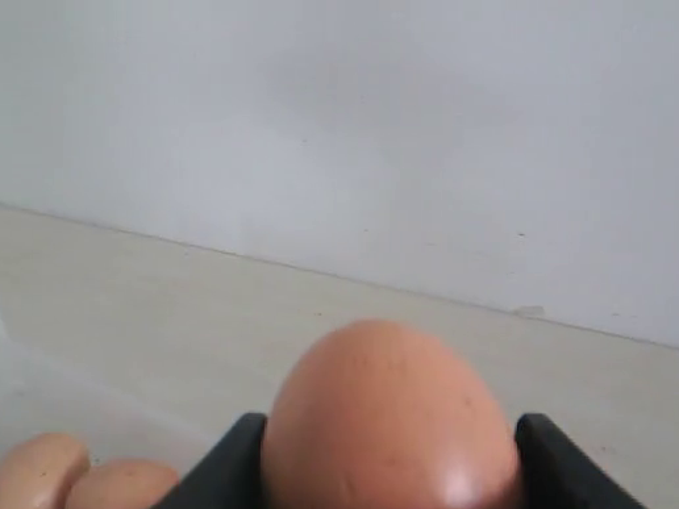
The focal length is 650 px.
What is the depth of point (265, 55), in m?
0.45
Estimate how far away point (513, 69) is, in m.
0.39
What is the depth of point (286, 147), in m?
0.49
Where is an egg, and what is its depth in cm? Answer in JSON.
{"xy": [392, 489], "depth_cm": 8.4}
